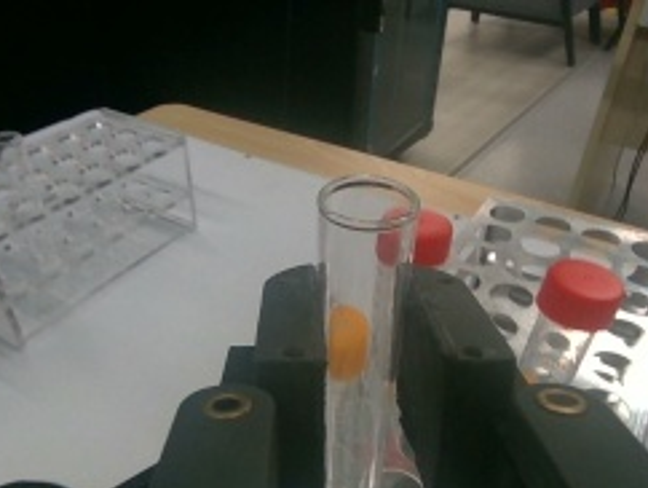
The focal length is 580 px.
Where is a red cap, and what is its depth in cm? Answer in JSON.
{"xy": [579, 296], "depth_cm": 15.4}
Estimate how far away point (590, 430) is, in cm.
6.9
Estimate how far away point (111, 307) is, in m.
0.358
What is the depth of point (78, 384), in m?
0.308
